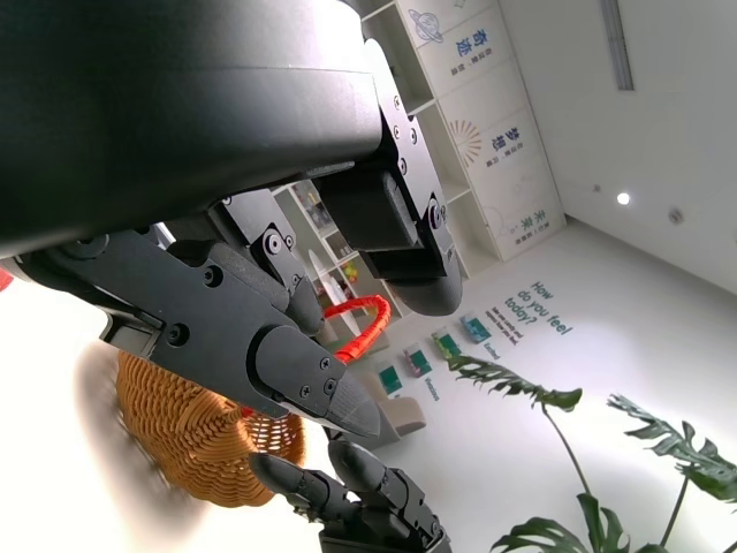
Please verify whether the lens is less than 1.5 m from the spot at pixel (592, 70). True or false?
False.
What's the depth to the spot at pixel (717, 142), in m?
~2.231 m.
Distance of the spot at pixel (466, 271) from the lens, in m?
~4.291 m.
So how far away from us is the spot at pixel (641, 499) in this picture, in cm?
~224.1 cm.
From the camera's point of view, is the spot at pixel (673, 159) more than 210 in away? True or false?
False.
